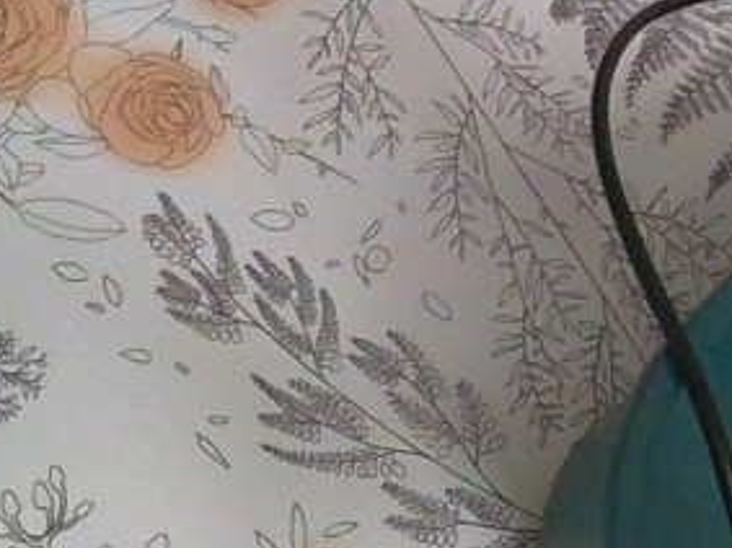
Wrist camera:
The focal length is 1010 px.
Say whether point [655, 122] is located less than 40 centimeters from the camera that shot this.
Yes.
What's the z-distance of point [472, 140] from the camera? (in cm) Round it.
Approx. 24 centimeters.
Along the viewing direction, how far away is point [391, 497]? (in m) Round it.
Approx. 0.20 meters.
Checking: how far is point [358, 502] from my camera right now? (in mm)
Approx. 203 millimeters.
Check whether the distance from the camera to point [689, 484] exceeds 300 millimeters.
No.
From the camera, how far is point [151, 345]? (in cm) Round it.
Approx. 21 centimeters.
